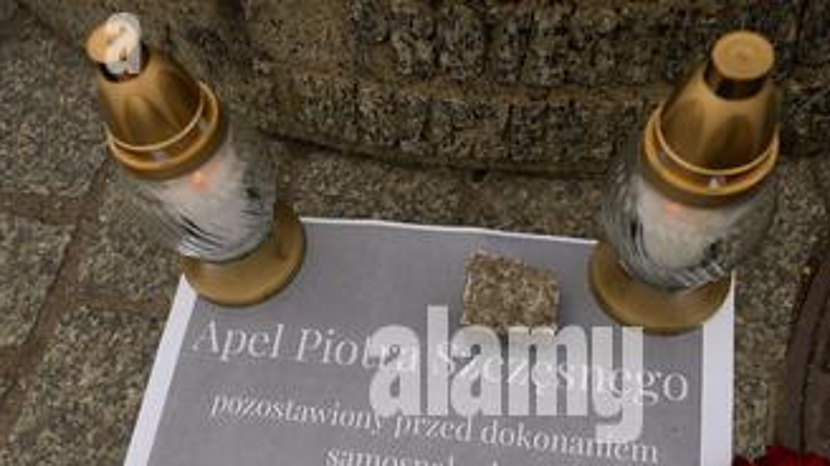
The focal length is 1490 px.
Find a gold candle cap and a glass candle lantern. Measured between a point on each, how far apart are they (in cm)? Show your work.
Gold candle cap: at (717, 125), depth: about 64.9 cm
Glass candle lantern: at (692, 193), depth: about 67.8 cm
Gap in the image plane: about 2.7 cm
Depth gap = 67.8 - 64.9 = 2.9 cm
Distance = sqrt(gap in the image plane^2 + depth gap^2) = sqrt(2.7^2 + 2.9^2) = 4.0 cm
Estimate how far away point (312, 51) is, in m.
0.82
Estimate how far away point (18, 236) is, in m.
0.87
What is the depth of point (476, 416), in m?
0.80
